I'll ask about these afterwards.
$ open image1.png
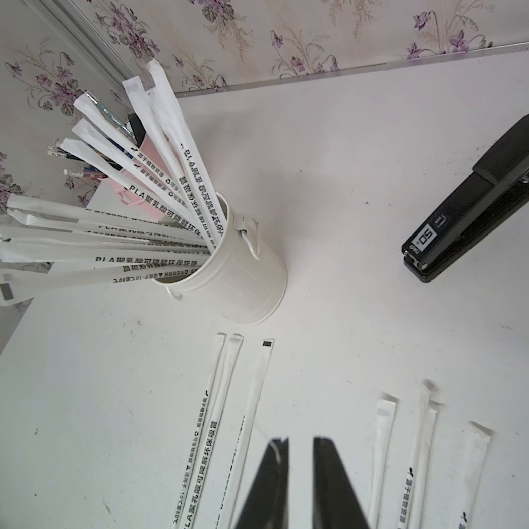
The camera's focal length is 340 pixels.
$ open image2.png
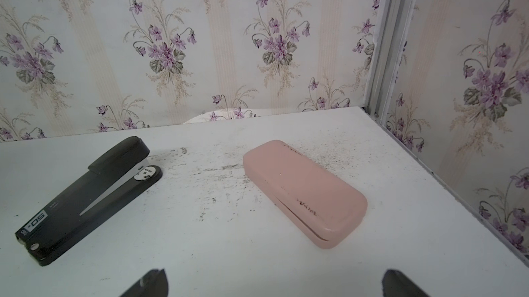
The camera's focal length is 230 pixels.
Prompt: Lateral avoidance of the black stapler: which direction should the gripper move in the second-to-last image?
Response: left

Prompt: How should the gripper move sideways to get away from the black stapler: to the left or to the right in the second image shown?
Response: right

